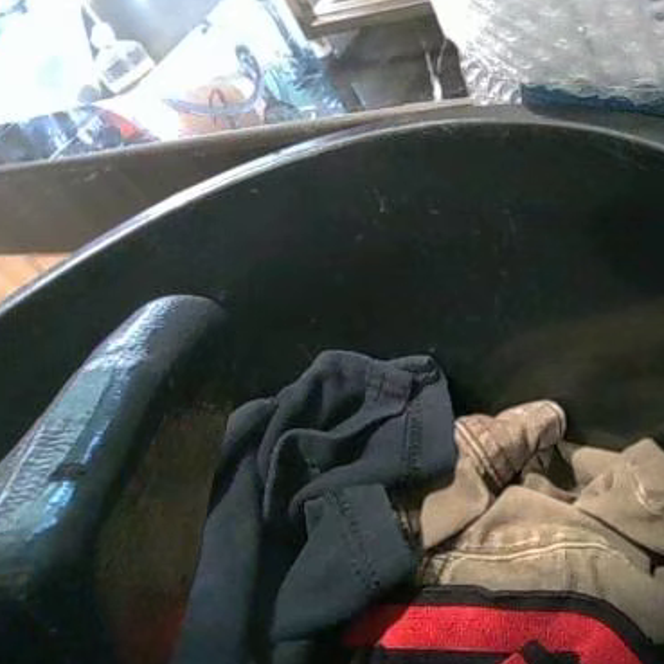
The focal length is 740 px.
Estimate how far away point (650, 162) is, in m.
0.225
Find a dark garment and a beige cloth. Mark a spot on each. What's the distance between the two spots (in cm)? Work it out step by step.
Dark garment: pixel (457, 636), depth ≈ 25.8 cm
Beige cloth: pixel (538, 510), depth ≈ 28.5 cm
Offset across the image ≈ 4.8 cm
Depth offset = 28.5 - 25.8 = 2.7 cm
Total distance = sqrt(offset across the image^2 + depth offset^2) = sqrt(4.8^2 + 2.7^2) = 5.5 cm
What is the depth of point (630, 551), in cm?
26.2
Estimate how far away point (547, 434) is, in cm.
31.7
